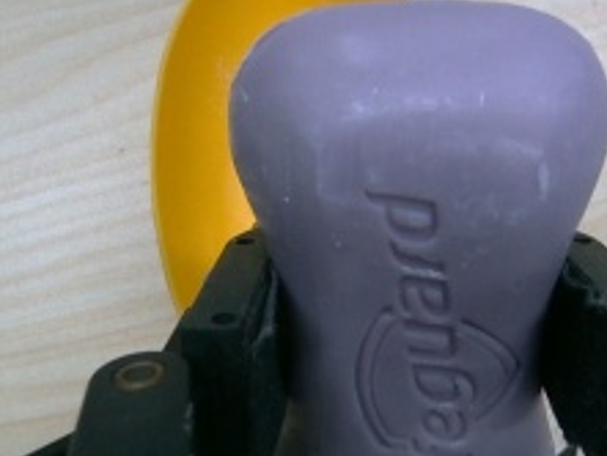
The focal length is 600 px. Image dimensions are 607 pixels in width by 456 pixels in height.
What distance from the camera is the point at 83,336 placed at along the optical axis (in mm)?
193

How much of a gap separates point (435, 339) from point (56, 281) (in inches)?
5.94

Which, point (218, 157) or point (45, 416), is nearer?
point (218, 157)

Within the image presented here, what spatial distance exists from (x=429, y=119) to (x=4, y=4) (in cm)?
18.3

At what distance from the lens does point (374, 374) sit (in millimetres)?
79

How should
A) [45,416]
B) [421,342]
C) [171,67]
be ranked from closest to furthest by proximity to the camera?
1. [421,342]
2. [171,67]
3. [45,416]

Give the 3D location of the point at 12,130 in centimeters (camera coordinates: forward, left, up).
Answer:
(19.8, 9.2, 3.1)

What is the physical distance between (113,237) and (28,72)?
6.0cm

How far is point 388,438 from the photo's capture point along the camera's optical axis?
80mm

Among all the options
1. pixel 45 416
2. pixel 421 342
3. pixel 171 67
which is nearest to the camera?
pixel 421 342

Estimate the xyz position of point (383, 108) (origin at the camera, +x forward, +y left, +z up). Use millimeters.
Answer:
(68, -9, 14)

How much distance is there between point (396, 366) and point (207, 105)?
96 mm

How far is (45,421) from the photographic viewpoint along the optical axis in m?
0.191

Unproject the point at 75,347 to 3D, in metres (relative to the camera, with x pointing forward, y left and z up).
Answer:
(0.193, 0.070, -0.037)

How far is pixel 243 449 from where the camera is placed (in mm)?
74

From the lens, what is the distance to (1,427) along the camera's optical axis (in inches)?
7.50

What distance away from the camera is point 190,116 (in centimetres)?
15.0

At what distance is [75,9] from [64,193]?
0.198ft

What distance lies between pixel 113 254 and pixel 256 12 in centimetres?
9.0

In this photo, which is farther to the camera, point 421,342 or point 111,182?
point 111,182

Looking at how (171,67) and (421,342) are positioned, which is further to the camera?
(171,67)

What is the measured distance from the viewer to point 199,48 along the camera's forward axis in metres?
0.149

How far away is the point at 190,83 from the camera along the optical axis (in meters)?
0.149
